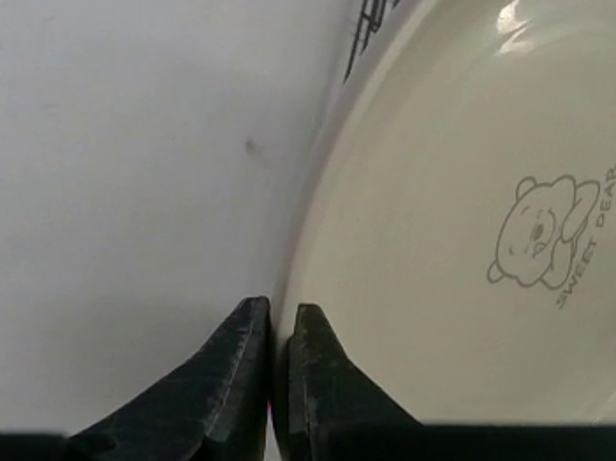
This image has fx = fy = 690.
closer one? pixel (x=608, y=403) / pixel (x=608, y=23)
pixel (x=608, y=23)
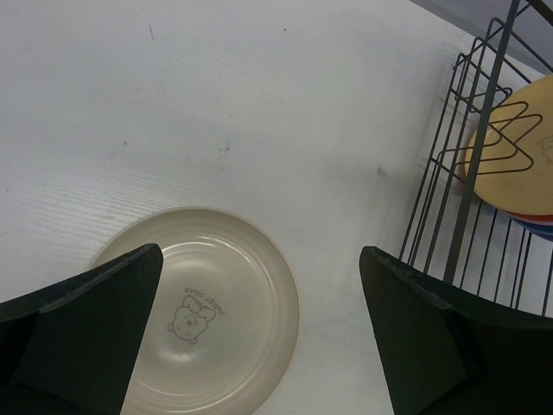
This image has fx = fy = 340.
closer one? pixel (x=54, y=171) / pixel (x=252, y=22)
pixel (x=54, y=171)
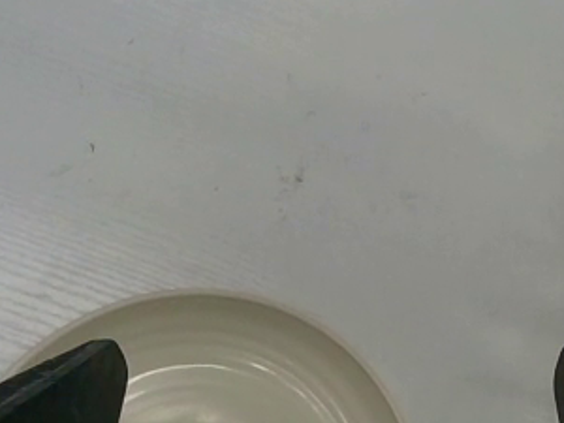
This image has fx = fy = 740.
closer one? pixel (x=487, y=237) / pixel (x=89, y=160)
pixel (x=89, y=160)
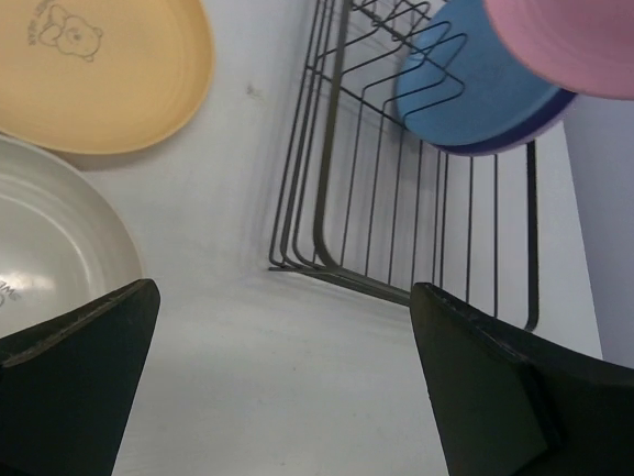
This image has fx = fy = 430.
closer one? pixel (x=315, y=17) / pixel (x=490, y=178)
pixel (x=315, y=17)
